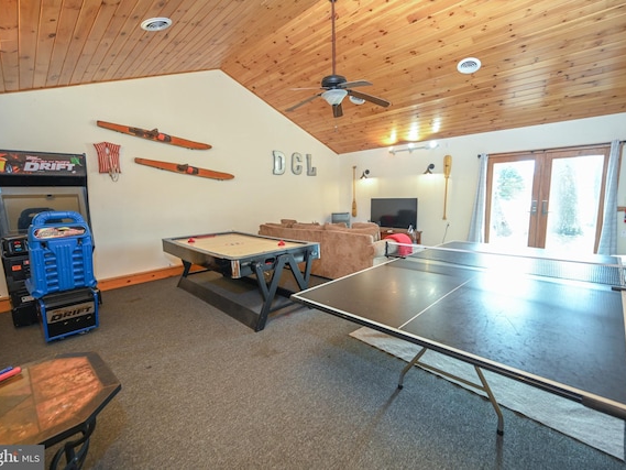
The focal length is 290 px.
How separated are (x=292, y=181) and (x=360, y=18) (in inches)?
144

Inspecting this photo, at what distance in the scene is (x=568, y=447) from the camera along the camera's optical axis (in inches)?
58.0

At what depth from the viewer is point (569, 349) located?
1.11 metres

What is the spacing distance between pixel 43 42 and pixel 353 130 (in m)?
5.01

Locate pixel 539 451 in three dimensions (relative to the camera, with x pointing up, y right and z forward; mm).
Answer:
(-1122, 1174, 1462)

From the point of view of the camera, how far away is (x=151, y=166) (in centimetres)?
466

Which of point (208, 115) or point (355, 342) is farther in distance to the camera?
point (208, 115)

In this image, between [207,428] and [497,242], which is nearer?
[207,428]

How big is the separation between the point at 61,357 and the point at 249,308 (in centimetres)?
195

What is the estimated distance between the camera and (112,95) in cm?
424

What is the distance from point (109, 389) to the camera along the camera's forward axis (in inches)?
49.1

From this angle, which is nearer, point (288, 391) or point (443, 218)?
point (288, 391)

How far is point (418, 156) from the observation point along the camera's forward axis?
6398mm

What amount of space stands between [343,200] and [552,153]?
452 centimetres

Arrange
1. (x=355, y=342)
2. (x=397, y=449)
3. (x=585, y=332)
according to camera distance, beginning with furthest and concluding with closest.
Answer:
(x=355, y=342), (x=397, y=449), (x=585, y=332)

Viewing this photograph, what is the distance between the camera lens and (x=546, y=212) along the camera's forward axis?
498 cm

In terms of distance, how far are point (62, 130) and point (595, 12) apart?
6.23m

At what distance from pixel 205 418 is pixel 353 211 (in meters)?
6.39

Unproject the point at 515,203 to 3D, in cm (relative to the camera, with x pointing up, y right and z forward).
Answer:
(60, 380, 531)

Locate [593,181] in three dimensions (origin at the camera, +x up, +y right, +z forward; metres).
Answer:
(0.87, 4.53, 4.53)

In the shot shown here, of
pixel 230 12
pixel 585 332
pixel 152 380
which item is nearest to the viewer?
pixel 585 332

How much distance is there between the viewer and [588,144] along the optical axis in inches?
176

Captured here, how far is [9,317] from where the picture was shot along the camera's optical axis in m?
3.36
